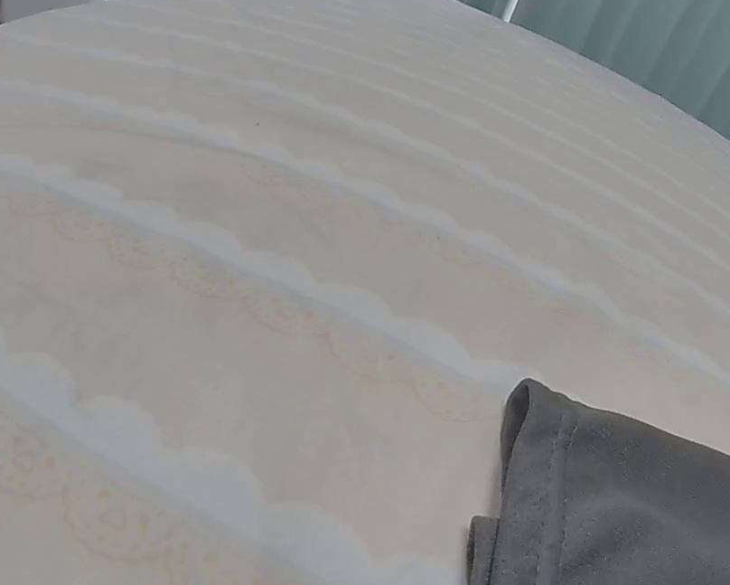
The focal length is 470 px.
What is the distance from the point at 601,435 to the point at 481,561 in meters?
0.06

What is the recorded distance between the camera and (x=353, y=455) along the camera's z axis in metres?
0.12

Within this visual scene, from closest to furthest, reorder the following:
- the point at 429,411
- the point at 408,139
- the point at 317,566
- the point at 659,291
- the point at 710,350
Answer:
1. the point at 317,566
2. the point at 429,411
3. the point at 710,350
4. the point at 659,291
5. the point at 408,139

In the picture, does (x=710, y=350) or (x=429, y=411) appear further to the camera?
(x=710, y=350)

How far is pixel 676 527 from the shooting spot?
11.4cm

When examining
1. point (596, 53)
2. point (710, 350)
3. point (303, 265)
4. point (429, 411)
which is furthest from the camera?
point (596, 53)

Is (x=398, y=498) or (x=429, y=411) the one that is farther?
(x=429, y=411)

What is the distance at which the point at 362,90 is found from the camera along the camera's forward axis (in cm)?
34.4

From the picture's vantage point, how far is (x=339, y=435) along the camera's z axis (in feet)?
0.39

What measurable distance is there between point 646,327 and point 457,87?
303mm

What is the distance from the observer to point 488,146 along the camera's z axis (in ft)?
1.04

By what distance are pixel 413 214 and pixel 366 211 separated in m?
0.02

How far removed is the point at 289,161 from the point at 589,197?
19.6 centimetres

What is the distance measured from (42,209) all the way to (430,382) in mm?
161

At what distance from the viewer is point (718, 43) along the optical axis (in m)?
1.10

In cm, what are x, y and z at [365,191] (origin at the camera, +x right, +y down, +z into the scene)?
(0.0, -4.7, 22.4)

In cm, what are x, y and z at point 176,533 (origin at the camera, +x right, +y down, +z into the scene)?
(-4.3, 5.0, 9.1)

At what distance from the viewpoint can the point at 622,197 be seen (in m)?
0.33

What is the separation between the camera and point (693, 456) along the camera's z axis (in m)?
0.13

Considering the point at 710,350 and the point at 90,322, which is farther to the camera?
the point at 710,350

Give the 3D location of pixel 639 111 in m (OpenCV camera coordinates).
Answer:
(0.412, -0.310, 0.673)

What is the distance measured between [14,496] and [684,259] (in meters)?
0.35

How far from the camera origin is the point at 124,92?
0.27 meters
